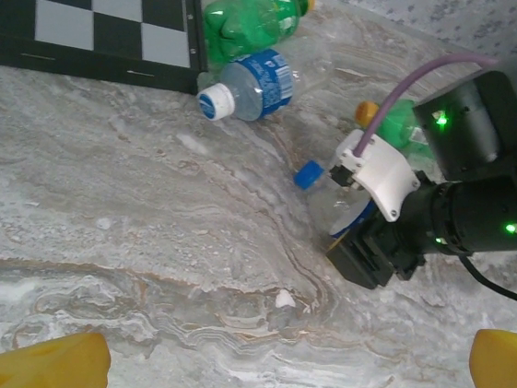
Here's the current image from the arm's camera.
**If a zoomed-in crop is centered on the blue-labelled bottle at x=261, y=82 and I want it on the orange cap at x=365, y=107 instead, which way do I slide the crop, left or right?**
Right.

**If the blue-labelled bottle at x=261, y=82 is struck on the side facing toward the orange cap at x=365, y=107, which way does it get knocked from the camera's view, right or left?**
Left.

